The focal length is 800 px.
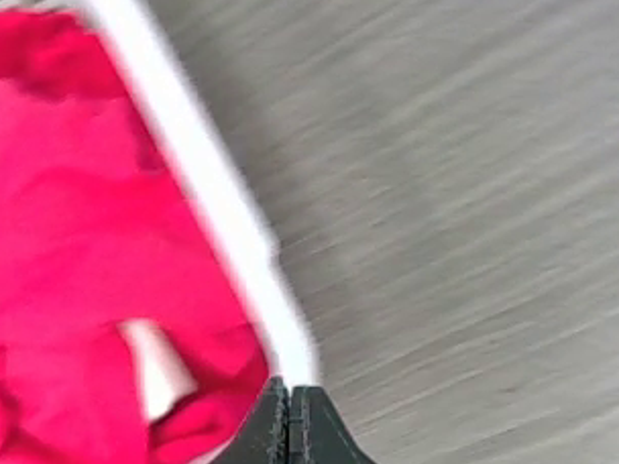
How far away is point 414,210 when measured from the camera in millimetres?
350

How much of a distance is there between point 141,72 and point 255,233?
0.07 meters

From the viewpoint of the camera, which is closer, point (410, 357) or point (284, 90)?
point (410, 357)

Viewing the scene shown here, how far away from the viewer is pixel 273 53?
1.274ft

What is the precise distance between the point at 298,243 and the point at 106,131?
9.9 cm

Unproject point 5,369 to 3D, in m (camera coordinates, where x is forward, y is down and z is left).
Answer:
(0.323, 0.056, 0.125)

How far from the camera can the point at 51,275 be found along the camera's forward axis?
31.1cm

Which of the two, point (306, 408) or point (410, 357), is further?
point (410, 357)

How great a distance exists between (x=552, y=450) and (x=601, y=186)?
10.7cm

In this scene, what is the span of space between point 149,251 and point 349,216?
0.09 meters

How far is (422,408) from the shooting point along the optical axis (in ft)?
1.10

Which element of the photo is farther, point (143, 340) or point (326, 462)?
point (143, 340)

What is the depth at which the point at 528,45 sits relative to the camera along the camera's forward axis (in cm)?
33.8

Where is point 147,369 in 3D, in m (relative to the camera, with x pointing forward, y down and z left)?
(0.329, 0.057, 0.067)

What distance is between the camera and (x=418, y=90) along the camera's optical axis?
0.36 meters

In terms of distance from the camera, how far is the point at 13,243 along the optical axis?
31.1cm

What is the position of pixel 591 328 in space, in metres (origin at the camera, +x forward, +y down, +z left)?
(0.313, 0.038, -0.112)

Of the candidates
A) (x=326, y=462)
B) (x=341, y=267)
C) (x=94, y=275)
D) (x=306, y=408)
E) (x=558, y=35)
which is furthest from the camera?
(x=341, y=267)

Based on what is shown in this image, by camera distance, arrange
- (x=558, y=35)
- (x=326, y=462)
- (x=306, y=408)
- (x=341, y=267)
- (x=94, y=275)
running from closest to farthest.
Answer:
(x=326, y=462)
(x=306, y=408)
(x=94, y=275)
(x=558, y=35)
(x=341, y=267)

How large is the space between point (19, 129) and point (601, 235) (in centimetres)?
23.3

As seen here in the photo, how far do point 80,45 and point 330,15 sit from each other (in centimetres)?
11.5

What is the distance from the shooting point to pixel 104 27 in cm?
29.6

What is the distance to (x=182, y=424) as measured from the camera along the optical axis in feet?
1.08
